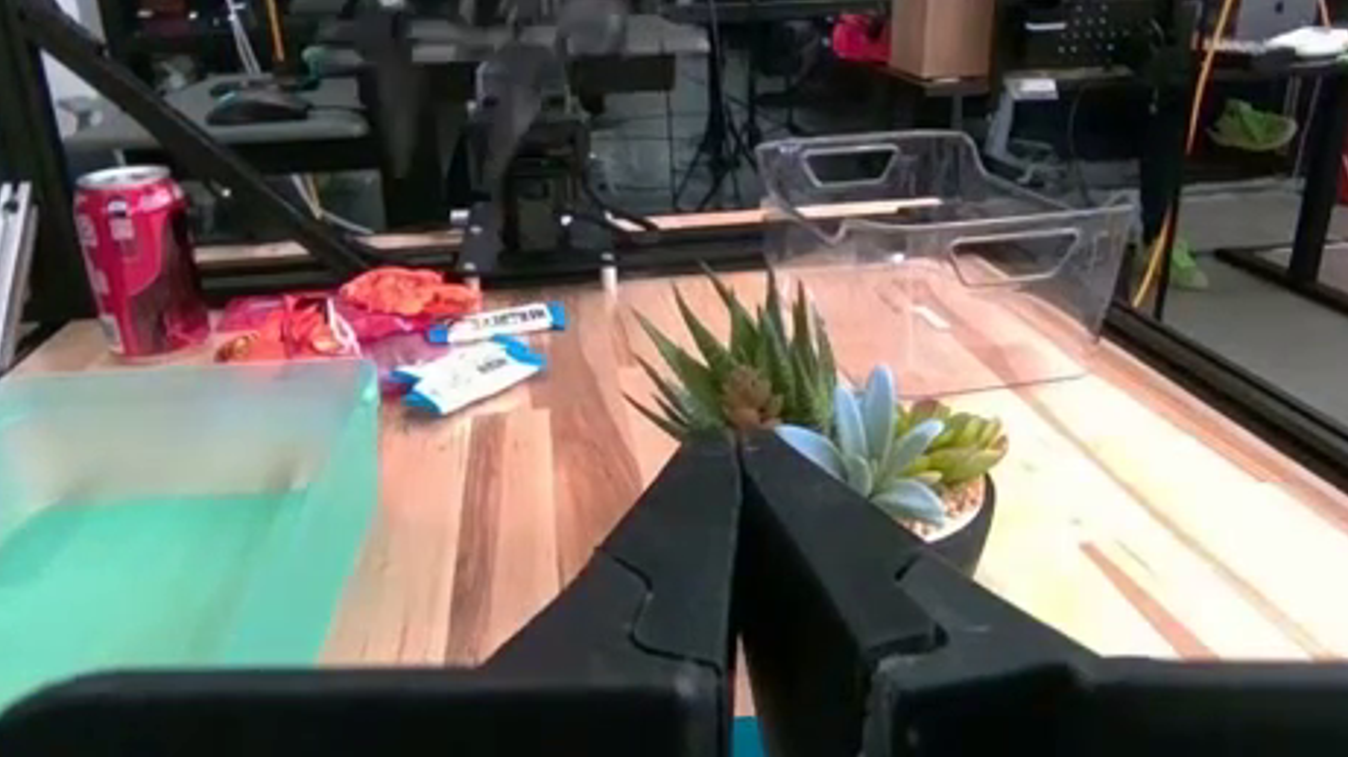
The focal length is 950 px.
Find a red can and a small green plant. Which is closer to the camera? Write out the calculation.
Red can: at (130, 203), depth ≈ 59.4 cm
Small green plant: at (755, 384), depth ≈ 33.6 cm
Compare the depths: 33.6 < 59.4
Closer: small green plant
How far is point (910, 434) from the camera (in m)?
0.31
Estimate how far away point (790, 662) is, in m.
0.08
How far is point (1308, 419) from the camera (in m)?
0.47
